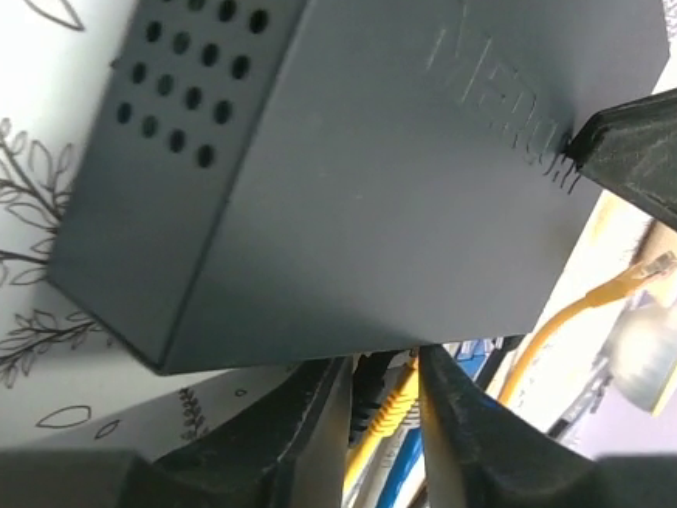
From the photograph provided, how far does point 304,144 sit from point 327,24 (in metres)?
0.01

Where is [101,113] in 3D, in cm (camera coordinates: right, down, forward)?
(-2.9, -1.7, 7.7)

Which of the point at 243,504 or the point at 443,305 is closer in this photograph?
the point at 243,504

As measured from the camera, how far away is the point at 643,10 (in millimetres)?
141

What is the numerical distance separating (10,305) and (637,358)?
1.989 feet

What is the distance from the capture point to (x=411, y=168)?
91 millimetres

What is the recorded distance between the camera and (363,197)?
3.30 inches

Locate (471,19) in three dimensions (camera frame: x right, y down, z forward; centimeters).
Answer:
(1.9, -3.3, 8.6)

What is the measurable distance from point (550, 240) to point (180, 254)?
123 mm

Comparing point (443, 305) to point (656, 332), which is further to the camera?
point (656, 332)

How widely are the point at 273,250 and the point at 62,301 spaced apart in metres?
0.03

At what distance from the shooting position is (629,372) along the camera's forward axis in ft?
1.91

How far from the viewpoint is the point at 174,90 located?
2.75 inches

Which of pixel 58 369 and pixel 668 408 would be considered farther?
pixel 668 408

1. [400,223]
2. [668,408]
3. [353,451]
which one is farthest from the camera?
[668,408]

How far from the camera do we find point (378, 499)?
0.19 meters

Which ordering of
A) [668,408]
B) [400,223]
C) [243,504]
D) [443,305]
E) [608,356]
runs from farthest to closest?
[668,408] > [608,356] > [443,305] > [400,223] > [243,504]

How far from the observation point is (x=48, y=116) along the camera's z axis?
0.07 metres

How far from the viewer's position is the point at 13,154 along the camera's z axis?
0.236ft

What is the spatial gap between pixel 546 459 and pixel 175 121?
0.06m

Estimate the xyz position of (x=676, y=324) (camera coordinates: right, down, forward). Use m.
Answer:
(0.328, 0.068, 0.562)

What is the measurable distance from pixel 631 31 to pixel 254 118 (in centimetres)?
11.7

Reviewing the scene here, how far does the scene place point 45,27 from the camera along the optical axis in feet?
0.23
